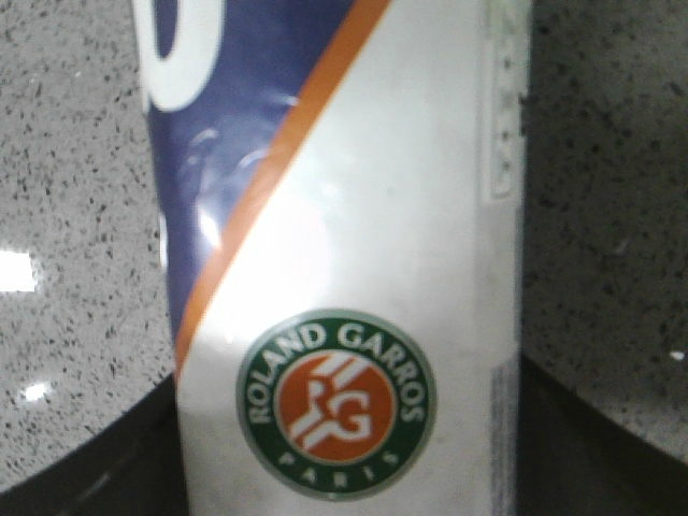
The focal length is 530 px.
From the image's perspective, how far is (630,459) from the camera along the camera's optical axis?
6.9 cm

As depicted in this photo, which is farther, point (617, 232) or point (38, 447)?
point (38, 447)

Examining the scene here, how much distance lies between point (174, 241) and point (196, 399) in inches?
0.92

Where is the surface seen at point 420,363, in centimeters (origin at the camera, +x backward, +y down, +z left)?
(-7.3, 1.6, -1.1)

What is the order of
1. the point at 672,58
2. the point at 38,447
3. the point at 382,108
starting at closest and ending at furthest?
the point at 382,108
the point at 672,58
the point at 38,447

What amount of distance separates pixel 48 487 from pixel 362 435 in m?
0.04

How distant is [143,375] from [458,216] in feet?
0.46

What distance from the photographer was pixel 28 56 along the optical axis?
0.17 meters

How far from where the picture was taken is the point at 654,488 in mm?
63

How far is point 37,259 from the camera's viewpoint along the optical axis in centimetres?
17.8

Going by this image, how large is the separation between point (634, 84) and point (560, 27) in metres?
0.02

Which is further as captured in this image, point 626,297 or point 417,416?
point 626,297

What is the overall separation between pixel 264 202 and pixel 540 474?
0.06m

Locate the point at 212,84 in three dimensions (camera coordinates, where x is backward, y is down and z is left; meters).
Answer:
(-0.070, -0.021, 0.017)

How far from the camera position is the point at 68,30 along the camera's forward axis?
0.529 ft

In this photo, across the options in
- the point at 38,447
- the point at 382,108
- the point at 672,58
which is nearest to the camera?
the point at 382,108

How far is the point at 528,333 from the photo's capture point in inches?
5.74

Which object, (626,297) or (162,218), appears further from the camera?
(626,297)

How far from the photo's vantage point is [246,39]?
0.223 feet

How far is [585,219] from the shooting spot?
0.451 feet

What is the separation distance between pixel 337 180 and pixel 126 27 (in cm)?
12.1

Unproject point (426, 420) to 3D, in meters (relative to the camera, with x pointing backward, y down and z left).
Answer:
(-0.075, 0.025, -0.012)

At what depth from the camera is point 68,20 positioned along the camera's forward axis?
161 millimetres
